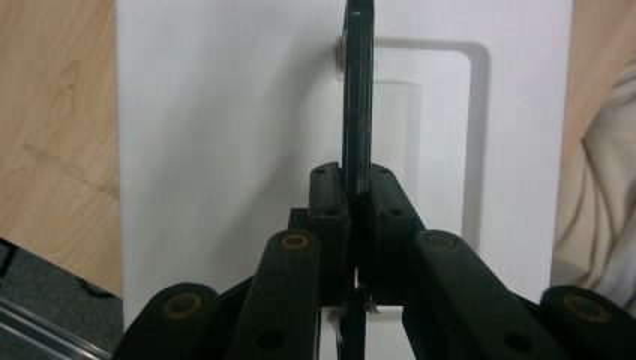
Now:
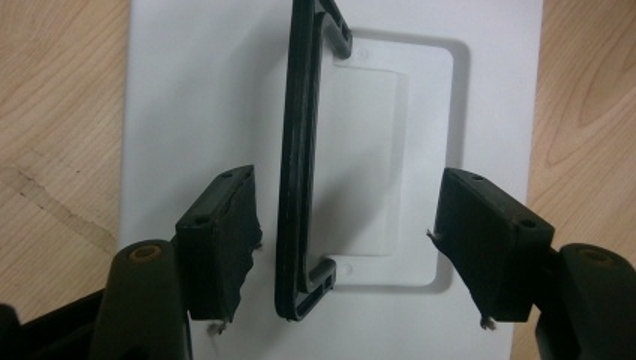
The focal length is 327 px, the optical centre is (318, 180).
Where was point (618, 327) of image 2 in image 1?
on the gripper
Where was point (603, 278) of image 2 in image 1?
on the gripper
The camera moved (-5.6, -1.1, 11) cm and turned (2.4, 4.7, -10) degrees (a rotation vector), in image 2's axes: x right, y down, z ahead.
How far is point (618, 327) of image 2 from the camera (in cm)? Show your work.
Same point in image 1: it moves with the camera, so can't triangulate
Depth by eye ~ 5.1 cm
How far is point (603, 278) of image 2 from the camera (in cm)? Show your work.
Same point in image 1: it moves with the camera, so can't triangulate
Depth by eye ~ 6.0 cm
